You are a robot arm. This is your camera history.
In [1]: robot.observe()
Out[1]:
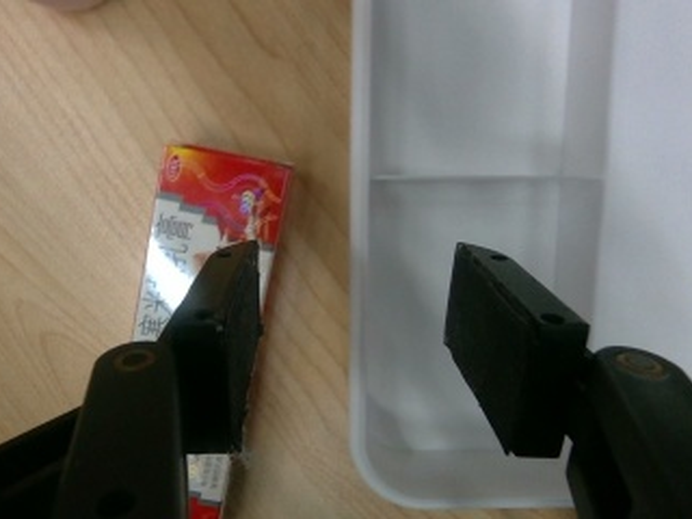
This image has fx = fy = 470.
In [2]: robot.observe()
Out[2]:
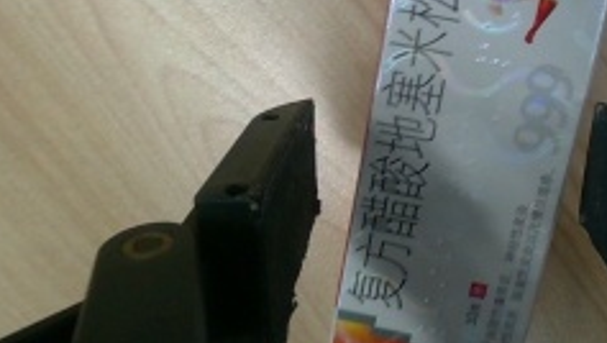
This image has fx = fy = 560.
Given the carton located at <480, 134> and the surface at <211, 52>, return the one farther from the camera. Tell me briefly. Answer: Probably the surface at <211, 52>.
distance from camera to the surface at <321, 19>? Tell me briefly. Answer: 13cm, roughly.
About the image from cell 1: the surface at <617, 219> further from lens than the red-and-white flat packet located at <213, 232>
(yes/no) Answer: yes
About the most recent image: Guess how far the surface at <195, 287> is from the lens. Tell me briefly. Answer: About 6cm from the camera.
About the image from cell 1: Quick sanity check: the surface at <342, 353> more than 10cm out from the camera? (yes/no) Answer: yes
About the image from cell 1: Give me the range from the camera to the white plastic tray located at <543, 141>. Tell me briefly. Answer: I'd estimate 18cm.
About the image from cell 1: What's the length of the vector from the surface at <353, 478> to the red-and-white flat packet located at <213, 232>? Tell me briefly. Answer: Close to 11cm.
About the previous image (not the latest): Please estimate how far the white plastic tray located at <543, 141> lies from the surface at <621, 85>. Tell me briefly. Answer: They're about 3cm apart.
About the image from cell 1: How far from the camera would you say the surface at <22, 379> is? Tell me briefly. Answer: It's roughly 17cm from the lens.
